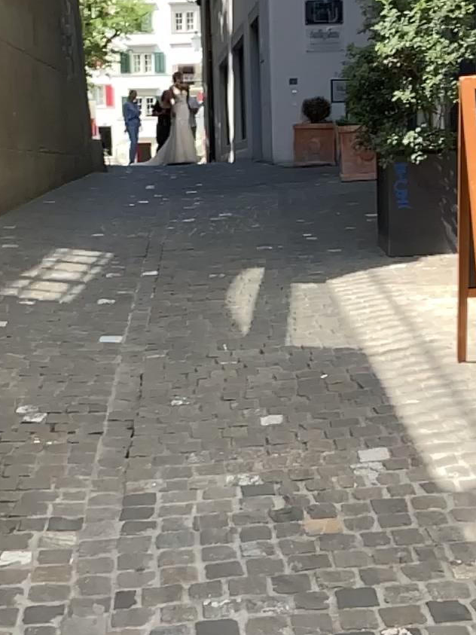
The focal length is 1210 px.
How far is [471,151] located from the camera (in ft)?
14.5

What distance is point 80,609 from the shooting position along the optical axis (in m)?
2.97

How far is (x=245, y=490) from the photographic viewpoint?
12.1 feet

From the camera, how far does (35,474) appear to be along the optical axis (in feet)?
12.7

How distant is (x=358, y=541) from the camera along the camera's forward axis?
10.7 ft

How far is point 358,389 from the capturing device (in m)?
4.63
